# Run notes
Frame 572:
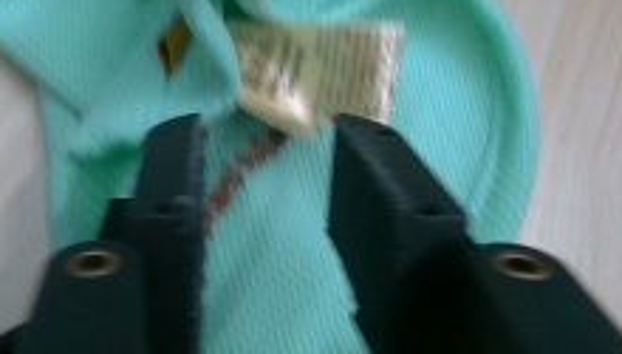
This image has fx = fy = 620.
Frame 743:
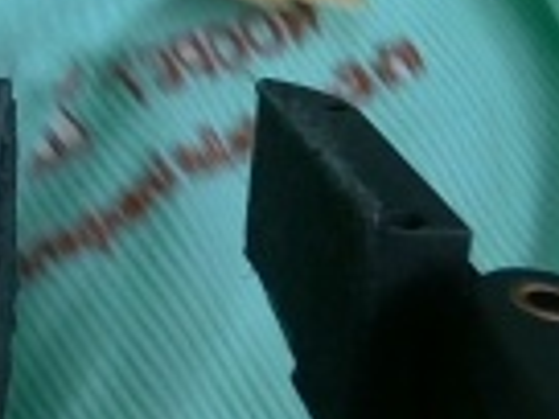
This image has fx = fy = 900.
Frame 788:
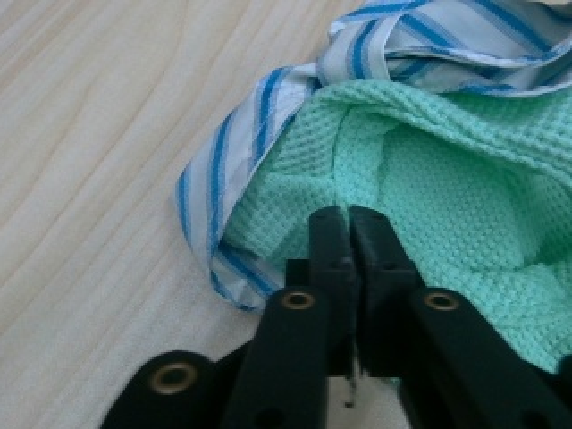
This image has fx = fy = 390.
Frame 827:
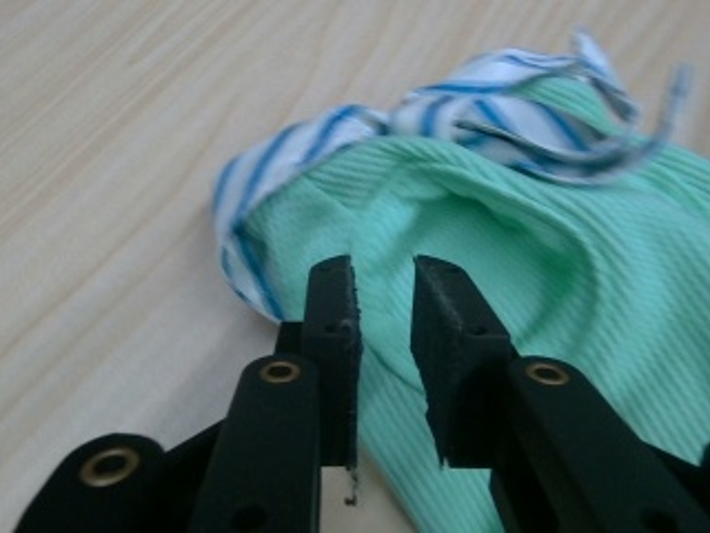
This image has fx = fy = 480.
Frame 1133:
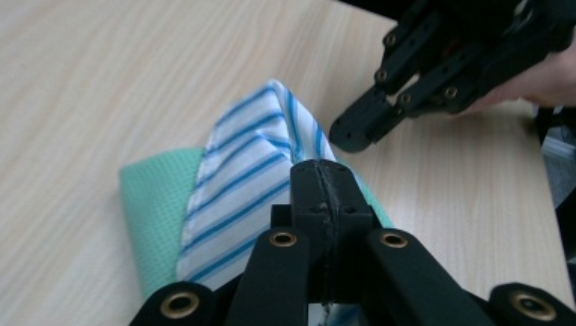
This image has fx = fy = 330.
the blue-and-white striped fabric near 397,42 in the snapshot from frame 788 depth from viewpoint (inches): 3.8
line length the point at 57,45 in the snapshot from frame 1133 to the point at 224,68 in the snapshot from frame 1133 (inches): 4.8
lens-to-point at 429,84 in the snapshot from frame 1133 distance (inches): 6.8
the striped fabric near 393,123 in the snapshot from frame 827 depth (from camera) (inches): 5.9
